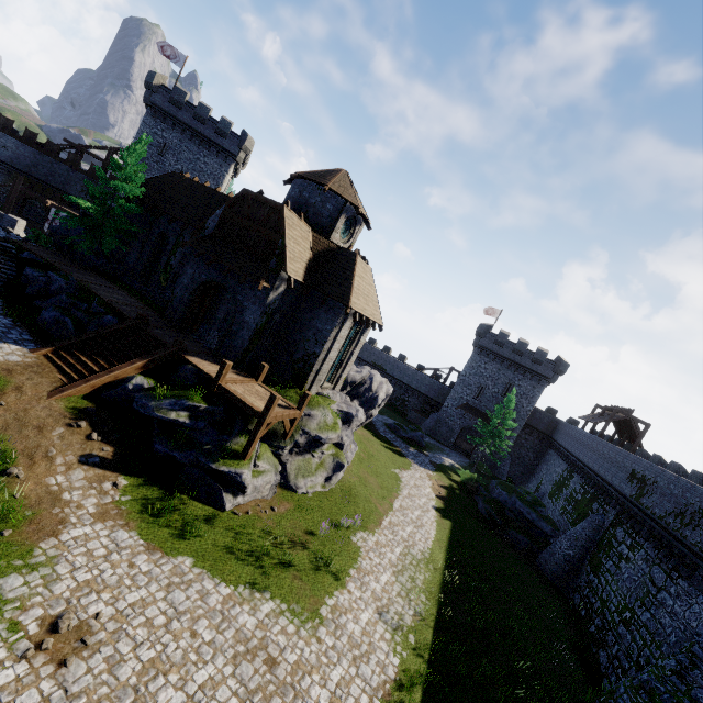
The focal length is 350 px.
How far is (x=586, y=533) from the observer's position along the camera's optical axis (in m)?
24.1

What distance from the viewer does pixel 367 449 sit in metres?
28.5

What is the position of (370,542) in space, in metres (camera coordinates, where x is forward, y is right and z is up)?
(17.59, 0.96, -9.54)

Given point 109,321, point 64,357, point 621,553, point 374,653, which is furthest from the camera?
point 621,553

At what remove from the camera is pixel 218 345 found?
19.3m

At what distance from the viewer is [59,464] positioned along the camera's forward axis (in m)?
11.9

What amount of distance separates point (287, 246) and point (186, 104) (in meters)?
33.0

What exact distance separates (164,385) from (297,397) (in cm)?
668

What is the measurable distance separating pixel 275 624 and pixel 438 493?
21.0 m

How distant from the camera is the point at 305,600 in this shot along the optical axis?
40.4ft

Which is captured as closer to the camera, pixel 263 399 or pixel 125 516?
pixel 125 516

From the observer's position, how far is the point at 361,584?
14.4 m

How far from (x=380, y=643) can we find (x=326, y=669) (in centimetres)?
264

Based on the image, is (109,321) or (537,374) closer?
(109,321)

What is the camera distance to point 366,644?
38.9 feet

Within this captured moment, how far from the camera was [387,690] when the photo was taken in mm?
10688

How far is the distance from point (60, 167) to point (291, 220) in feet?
120

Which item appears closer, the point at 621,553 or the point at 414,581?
the point at 414,581

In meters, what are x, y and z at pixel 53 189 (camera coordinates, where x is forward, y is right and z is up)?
(38.72, -32.85, 17.85)

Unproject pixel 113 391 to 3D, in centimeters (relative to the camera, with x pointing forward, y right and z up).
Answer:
(1448, -980, -165)

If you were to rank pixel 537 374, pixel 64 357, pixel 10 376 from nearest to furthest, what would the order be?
pixel 10 376 → pixel 64 357 → pixel 537 374

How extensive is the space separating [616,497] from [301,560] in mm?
21888

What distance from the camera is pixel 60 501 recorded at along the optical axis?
11141mm
